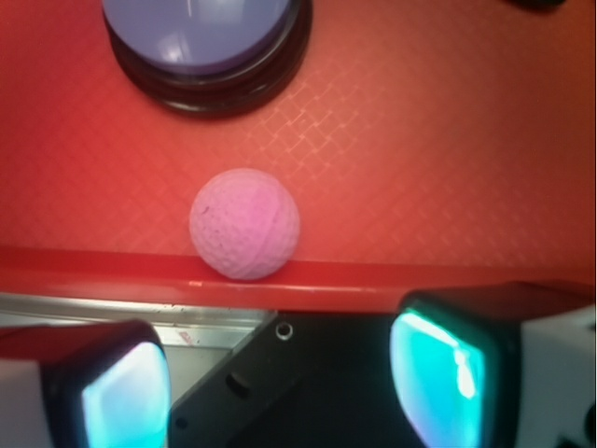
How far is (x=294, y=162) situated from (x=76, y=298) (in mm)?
106

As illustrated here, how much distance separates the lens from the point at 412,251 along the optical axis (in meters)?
0.136

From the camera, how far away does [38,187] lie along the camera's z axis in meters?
0.133

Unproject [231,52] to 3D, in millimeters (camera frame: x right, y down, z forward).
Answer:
(-18, -60, 103)

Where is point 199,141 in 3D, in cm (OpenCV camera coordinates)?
(-3.7, -3.8, 13.3)

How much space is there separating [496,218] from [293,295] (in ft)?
0.329

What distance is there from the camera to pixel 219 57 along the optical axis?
103mm

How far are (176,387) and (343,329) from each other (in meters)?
0.079

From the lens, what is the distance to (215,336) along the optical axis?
0.130m

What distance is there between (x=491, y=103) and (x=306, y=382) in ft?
0.486

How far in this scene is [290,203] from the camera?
10.8 centimetres

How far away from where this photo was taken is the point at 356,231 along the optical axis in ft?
0.445

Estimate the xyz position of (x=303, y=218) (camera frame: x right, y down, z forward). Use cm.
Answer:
(0.9, -0.4, 13.4)

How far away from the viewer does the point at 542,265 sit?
13.9cm

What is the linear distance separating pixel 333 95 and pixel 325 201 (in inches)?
1.82

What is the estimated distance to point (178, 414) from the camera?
12.0cm

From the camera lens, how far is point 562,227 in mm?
138

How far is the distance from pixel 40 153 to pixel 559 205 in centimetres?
24.5
